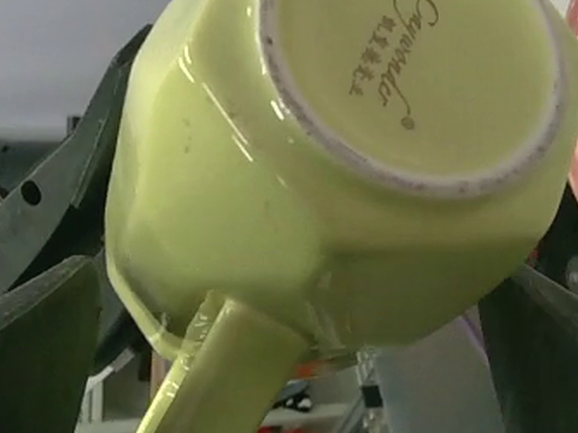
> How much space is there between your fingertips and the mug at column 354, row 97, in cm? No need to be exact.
7 centimeters
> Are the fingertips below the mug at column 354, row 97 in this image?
yes
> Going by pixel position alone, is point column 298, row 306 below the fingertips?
yes
